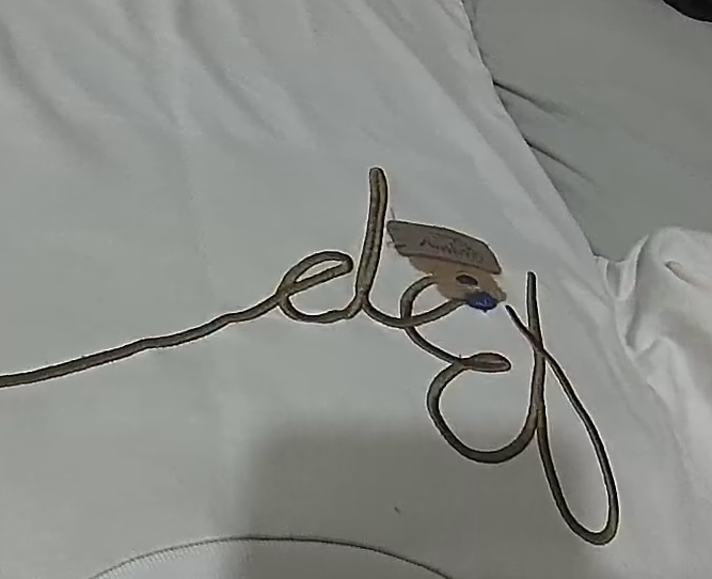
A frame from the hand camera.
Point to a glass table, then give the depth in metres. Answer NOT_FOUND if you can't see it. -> NOT_FOUND
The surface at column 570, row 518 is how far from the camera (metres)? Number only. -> 0.236
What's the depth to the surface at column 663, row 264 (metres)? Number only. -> 0.377
